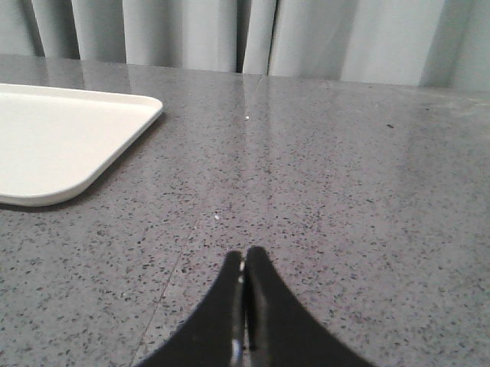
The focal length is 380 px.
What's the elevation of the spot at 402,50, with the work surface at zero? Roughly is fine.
5cm

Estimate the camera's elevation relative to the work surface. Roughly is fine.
15cm

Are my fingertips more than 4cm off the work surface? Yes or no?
Yes

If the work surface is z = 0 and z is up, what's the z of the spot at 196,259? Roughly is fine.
0cm

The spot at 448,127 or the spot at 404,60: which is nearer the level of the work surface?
The spot at 448,127

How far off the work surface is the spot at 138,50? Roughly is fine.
2cm

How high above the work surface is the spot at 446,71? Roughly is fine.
2cm

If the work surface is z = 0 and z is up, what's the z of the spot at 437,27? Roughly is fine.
8cm

